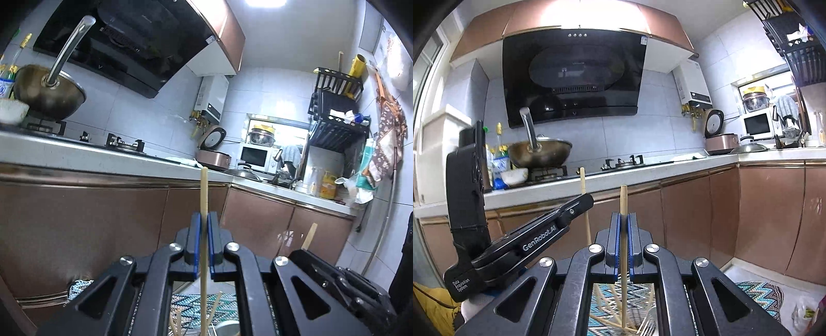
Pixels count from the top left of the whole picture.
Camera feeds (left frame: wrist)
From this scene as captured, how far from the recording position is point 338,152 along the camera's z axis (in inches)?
43.93

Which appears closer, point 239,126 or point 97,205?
point 97,205

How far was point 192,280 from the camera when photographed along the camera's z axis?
6.6 centimetres

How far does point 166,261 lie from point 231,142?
165.7cm

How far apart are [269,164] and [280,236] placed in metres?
0.738

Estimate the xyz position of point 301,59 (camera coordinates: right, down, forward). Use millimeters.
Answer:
(1036, -1227, 1121)

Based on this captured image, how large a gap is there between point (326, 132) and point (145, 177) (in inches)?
47.67

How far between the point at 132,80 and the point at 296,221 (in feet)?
4.262

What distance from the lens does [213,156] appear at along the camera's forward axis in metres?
1.427

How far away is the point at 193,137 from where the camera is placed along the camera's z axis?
153.5cm

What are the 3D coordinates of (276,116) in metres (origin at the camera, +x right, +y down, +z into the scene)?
(0.757, -0.609, 1.461)

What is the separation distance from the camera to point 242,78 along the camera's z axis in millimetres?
1634

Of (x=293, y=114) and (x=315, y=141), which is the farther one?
(x=293, y=114)

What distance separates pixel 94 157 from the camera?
10.48 inches

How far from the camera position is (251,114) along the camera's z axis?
62.38 inches

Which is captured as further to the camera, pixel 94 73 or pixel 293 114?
pixel 293 114

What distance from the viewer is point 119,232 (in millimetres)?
367
